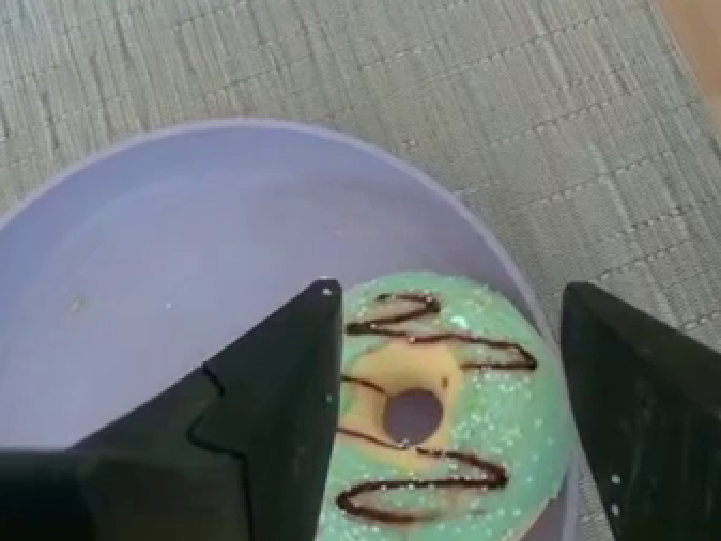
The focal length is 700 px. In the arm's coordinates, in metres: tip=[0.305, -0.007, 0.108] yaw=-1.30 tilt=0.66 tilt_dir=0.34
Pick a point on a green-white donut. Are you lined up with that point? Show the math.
Green-white donut: at (422, 413)
Going straight down, the gripper lands at: (445, 377)
Error right in the picture ≈ -0.006 m
Error up in the picture ≈ -0.010 m
Picture right, in the arm's axes = (cos(yaw), sin(yaw)) = (cos(-1.30), sin(-1.30)) = (0.267, -0.964)
Picture up, in the arm's axes = (-sin(yaw), cos(yaw)) = (0.964, 0.267)
Move = error right · picture right + error up · picture up = -0.006 · (0.267, -0.964) + (-0.010) · (0.964, 0.267) = (-0.011, 0.003) m
Target = tip + move = (0.305, -0.007) + (-0.011, 0.003) = (0.294, -0.004) m
Distance to move = √((-0.011)² + 0.003²) = 0.011 m
Lined up (within 0.02 m)? 0.011 < 0.02, so yes
